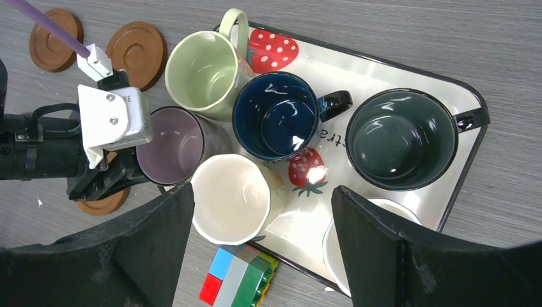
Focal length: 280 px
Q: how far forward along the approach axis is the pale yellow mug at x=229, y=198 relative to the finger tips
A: Roughly 0.073 meters
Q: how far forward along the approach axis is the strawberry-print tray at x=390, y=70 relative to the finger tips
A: Roughly 0.200 meters
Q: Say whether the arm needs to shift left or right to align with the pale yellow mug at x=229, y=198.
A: Left
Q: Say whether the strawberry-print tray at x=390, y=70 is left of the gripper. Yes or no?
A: No
